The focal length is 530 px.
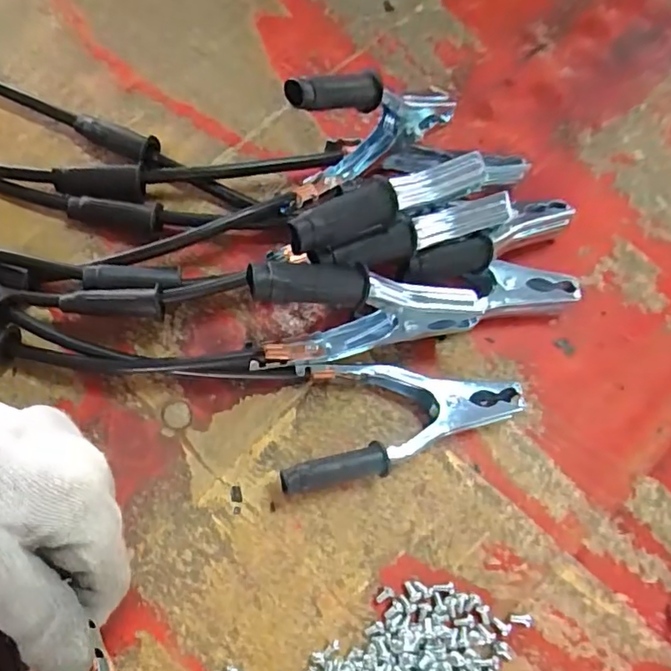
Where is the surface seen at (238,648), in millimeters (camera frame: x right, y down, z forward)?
(-54, 174, 266)

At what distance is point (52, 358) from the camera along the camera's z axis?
296 mm

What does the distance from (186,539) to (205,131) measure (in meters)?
0.298

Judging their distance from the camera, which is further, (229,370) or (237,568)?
(229,370)

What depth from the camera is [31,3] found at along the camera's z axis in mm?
431

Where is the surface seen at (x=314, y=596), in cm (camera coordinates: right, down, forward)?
(-1.3, 15.0, 28.8)

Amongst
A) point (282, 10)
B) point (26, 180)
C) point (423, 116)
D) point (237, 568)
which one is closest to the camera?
point (237, 568)

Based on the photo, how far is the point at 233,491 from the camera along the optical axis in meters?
0.302

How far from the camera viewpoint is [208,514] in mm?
293

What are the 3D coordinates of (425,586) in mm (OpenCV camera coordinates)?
(48, 145, 300)

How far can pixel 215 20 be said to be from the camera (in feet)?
1.508

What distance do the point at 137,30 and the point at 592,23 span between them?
14.79 inches

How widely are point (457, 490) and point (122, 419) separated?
8.29 inches

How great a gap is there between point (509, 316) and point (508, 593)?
0.178m

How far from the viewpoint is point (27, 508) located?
0.569 ft

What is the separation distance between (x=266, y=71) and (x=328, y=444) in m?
0.301

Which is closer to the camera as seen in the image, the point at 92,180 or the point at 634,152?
the point at 92,180

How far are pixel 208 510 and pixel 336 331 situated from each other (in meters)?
0.135

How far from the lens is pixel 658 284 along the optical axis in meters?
0.433

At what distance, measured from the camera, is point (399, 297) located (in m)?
0.304

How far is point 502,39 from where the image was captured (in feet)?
1.693

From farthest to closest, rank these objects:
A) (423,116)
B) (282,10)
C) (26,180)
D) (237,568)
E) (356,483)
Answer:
(282,10)
(423,116)
(26,180)
(356,483)
(237,568)

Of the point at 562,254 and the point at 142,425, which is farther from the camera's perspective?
the point at 562,254
